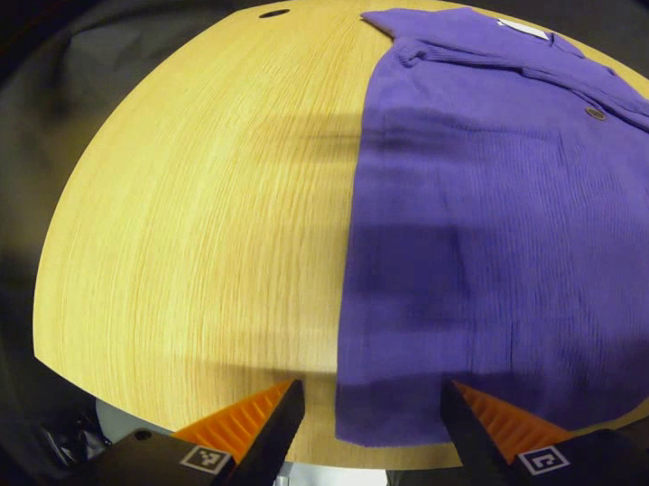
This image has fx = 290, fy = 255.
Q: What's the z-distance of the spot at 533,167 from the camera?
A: Roughly 170 mm.
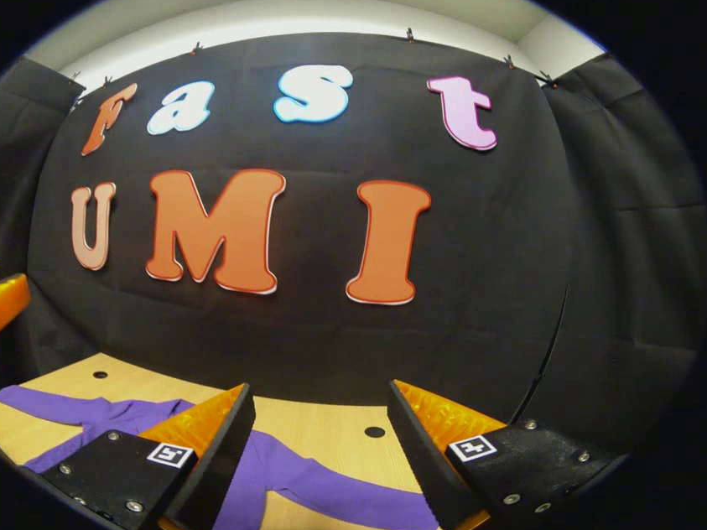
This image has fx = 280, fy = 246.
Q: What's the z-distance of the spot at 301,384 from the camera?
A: Roughly 652 mm.
